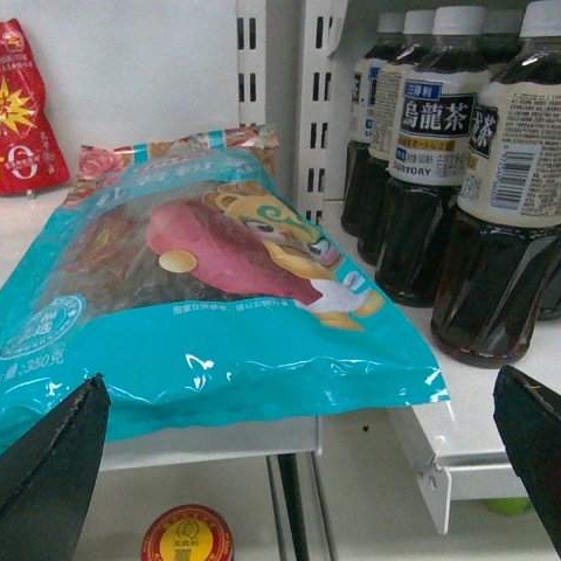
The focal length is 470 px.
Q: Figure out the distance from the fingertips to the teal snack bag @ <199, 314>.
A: 4.4 in
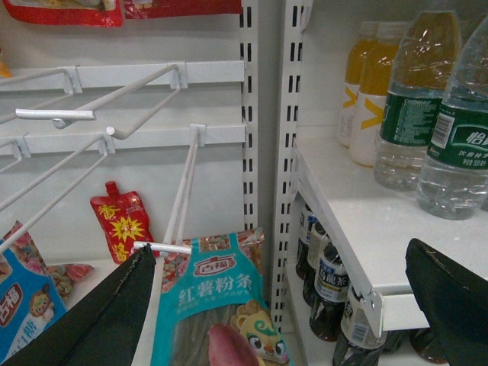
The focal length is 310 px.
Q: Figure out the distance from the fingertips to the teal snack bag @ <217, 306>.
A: 15.7 in
